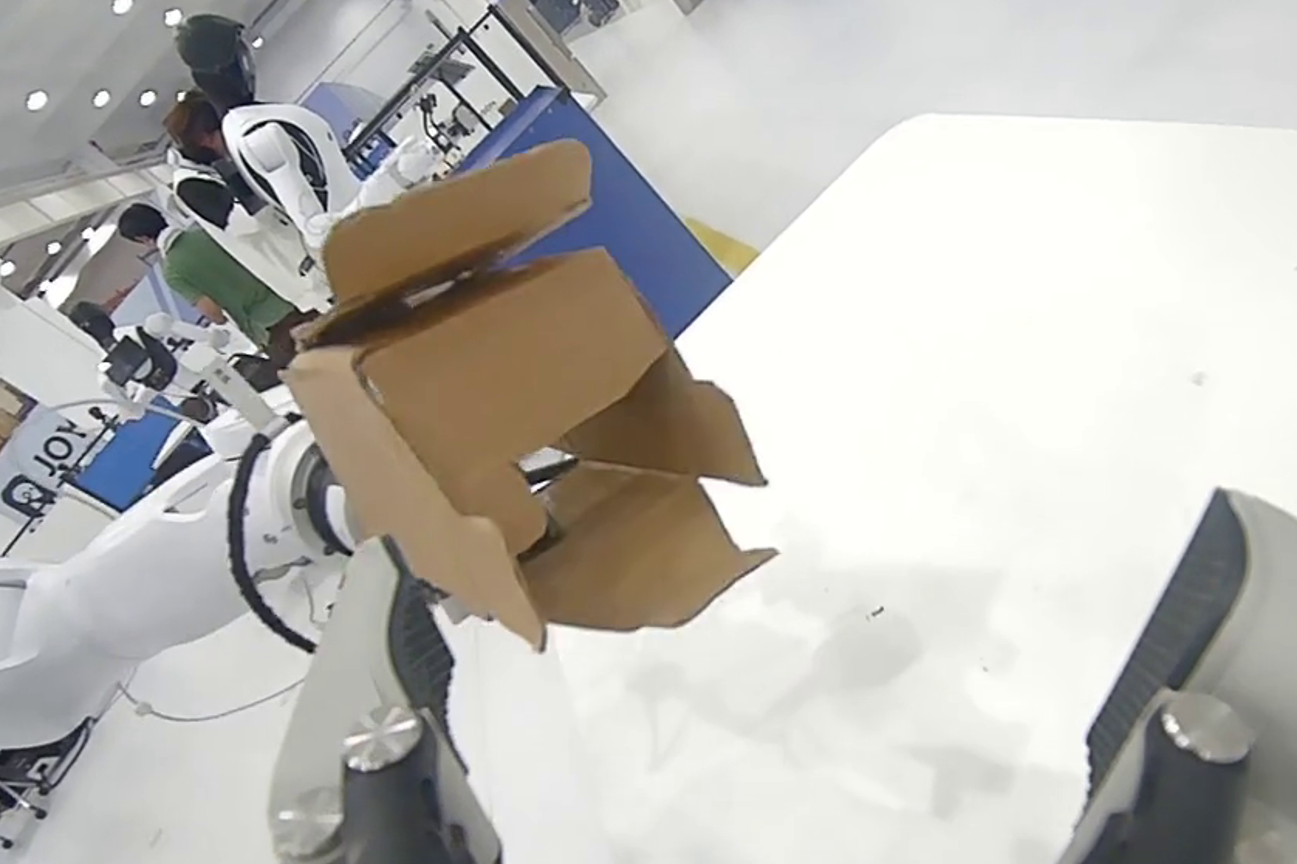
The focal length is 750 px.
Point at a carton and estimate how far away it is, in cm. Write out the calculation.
Position in the image: (457, 360)
Edges: (410, 193), (628, 629)
Apparent size = √((628 - 410)² + (629 - 193)²) = 487 px
Actual size ≈ 12.7 cm
Depth = focal length · actual size / apparent size = 750 · 12.7 / 487 = 19.6 cm
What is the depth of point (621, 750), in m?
0.478
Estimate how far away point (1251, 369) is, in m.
0.369
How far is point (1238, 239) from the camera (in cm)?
42.3
